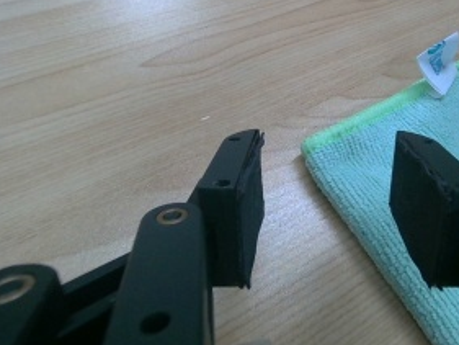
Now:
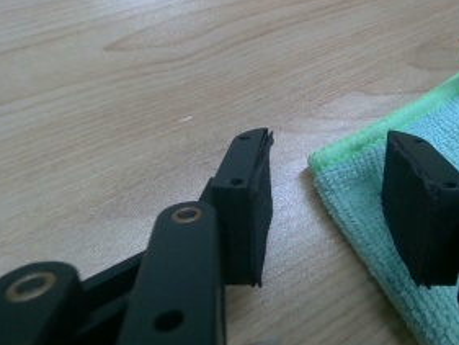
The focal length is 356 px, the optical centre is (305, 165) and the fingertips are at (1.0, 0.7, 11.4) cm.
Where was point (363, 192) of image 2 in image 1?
[344, 169]
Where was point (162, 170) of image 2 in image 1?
[188, 156]
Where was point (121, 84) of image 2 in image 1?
[154, 92]
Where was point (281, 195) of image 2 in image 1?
[279, 176]
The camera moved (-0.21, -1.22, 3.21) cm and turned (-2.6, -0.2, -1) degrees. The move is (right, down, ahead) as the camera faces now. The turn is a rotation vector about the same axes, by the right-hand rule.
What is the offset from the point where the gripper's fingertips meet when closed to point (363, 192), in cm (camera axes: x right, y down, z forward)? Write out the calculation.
Same point in image 1: (344, 169)
Lens distortion: small
Without the rotation = (344, 169) rotated by (2.6, 0.2, 1) degrees = (345, 154)
Disparity in y = 154 - 192 = -38 px
Pixels from centre = 154 - 165 = -11 px
Depth = (focal length * move down - pixels from centre * move ahead) / disparity = (356 * (-1.22) - (-11) * 3.21) / (-38) = (-434.32 - (-35.31)) / (-38) = -399.01 / (-38) = 10.5 cm
Right of the camera = (x - centre x) * depth / focal length = (363 - 305) * 10.5 / 356 = 1.7 cm
Down from the camera = (y - centre y) * depth / focal length = (192 - 165) * 10.5 / 356 = 0.8 cm
Offset = (right, down, depth) - fingertips = (1.7, 0.8, 10.5) - (1.0, 0.7, 11.4) = (0.7, 0.1, -0.9) cm
Is that point where the fingertips would close? yes
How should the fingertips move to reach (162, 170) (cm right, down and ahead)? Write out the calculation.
Same point in image 1: (188, 156)
Lens distortion: small
Without the rotation = (188, 156) rotated by (2.6, 0.2, 1) degrees = (189, 138)
Disparity in y = 138 - 170 = -32 px
Pixels from centre = 138 - 165 = -27 px
Depth = (focal length * move down - pixels from centre * move ahead) / disparity = (356 * (-1.22) - (-27) * 3.21) / (-32) = (-434.32 - (-86.67)) / (-32) = -347.65 / (-32) = 10.9 cm
Right of the camera = (x - centre x) * depth / focal length = (162 - 305) * 10.9 / 356 = -4.4 cm
Down from the camera = (y - centre y) * depth / focal length = (170 - 165) * 10.9 / 356 = 0.2 cm
Offset = (right, down, depth) - fingertips = (-4.4, 0.2, 10.9) - (1.0, 0.7, 11.4) = (-5.4, -0.5, -0.5) cm
Is that point where the fingertips would close? no
